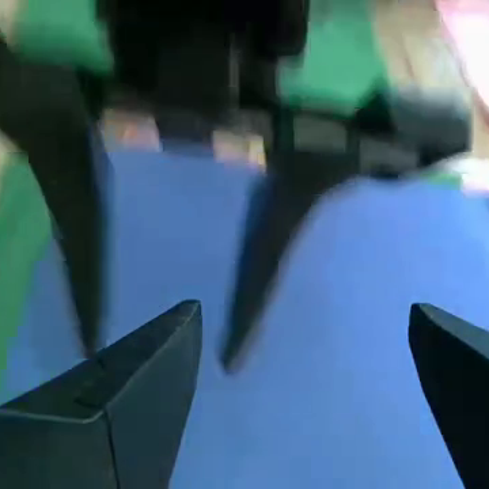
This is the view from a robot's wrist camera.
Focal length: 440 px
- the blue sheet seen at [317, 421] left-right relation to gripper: right
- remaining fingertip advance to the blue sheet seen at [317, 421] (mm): 75
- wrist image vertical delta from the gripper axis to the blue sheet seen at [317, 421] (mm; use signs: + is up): -100
